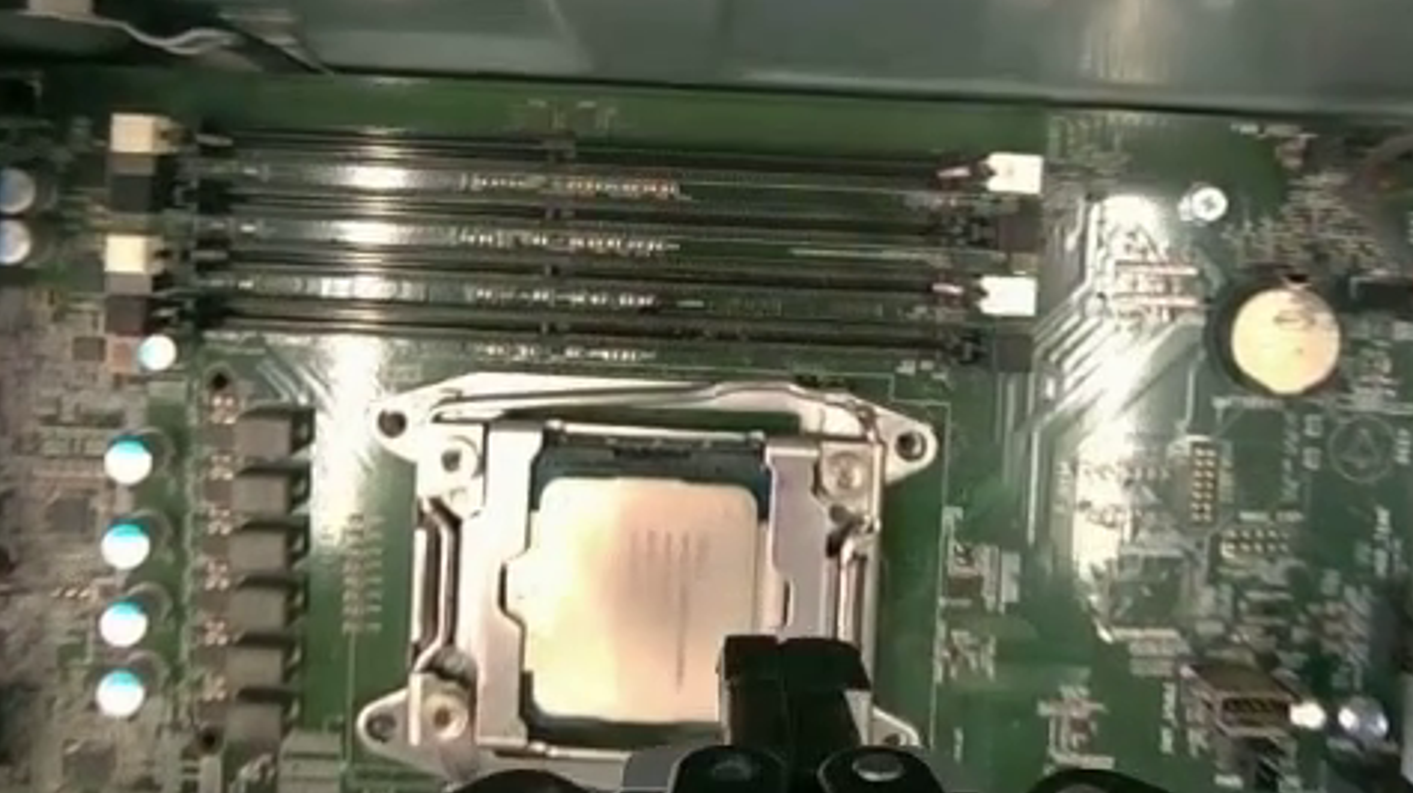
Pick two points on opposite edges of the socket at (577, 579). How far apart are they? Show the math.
Actual size ≈ 8.4 cm
Opposite edges: (416, 576), (878, 587)
Size in the image = √((878 − 416)² + (587 − 576)²) = 462 px
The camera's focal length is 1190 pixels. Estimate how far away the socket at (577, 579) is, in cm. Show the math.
Distance = focal length × actual size ÷ size in the image = 1190 × 8.4 ÷ 462 = 21.6 cm
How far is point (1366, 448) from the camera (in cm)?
22.1
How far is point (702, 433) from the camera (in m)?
0.213
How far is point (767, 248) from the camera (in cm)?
21.6
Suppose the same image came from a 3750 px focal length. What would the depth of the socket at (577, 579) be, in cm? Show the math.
Distance = focal length × actual size ÷ size in the image = 3750 × 8.4 ÷ 462 = 68.2 cm
